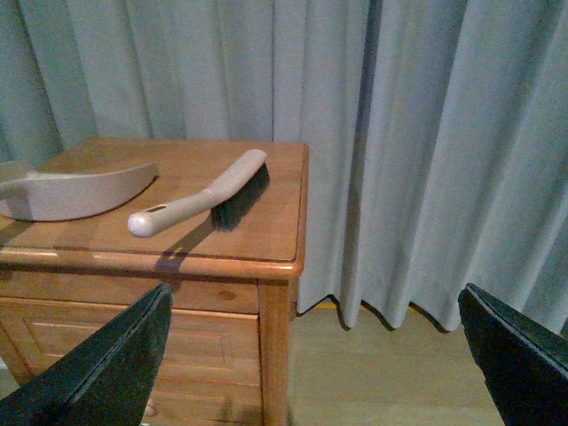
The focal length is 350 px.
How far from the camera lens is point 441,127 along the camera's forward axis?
2.279 feet

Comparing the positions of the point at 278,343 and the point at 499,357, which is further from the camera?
the point at 278,343

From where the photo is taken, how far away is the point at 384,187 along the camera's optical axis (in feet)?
2.695

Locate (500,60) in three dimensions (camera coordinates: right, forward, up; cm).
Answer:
(40.2, 65.0, 29.1)

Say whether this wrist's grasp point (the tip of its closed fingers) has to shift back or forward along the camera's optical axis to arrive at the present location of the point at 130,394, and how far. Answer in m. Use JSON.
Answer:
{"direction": "back", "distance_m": 0.020}

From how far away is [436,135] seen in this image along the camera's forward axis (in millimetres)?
709

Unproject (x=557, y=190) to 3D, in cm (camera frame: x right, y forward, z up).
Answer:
(58.5, 74.6, 5.7)

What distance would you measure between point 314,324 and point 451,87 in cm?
70.8

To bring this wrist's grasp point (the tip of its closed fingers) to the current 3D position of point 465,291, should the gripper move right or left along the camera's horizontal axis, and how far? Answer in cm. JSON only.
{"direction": "right", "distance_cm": 4.4}

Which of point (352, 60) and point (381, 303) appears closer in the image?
point (352, 60)

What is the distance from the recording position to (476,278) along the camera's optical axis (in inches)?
36.53

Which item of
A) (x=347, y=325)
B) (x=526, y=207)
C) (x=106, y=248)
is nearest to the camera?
(x=106, y=248)

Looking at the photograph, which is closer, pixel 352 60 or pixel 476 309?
pixel 476 309

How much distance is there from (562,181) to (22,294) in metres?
0.990

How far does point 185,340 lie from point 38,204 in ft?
0.868

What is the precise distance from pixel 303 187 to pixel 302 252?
0.569 feet

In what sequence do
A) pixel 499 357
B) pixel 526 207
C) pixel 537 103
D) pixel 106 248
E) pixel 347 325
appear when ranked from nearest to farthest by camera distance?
pixel 499 357
pixel 106 248
pixel 537 103
pixel 526 207
pixel 347 325

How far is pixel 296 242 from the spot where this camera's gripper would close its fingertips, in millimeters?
332

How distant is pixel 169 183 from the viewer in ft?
1.925

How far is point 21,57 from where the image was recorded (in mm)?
678

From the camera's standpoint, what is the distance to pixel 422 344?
0.971 m

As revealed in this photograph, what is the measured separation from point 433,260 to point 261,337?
24.85 inches

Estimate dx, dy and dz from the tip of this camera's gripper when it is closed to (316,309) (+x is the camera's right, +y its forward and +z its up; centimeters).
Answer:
(9.2, 97.9, -25.9)

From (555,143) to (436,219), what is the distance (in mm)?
278

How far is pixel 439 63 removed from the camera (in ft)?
2.178

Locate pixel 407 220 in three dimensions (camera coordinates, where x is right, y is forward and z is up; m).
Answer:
(0.299, 0.851, -0.008)

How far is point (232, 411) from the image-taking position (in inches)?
23.11
